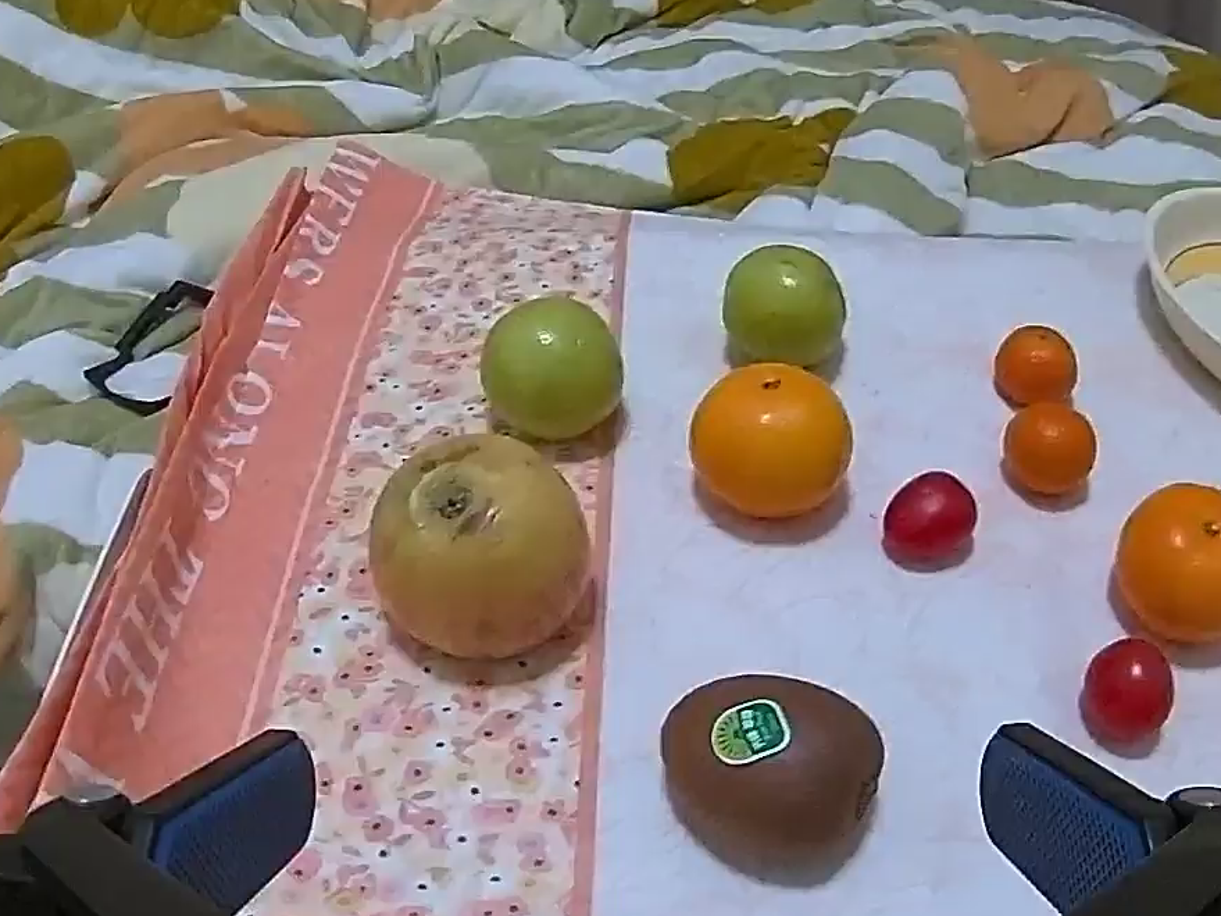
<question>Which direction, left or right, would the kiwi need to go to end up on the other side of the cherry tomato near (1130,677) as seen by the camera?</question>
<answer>right</answer>
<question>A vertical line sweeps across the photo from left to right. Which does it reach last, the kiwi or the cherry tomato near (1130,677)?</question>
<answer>the cherry tomato</answer>
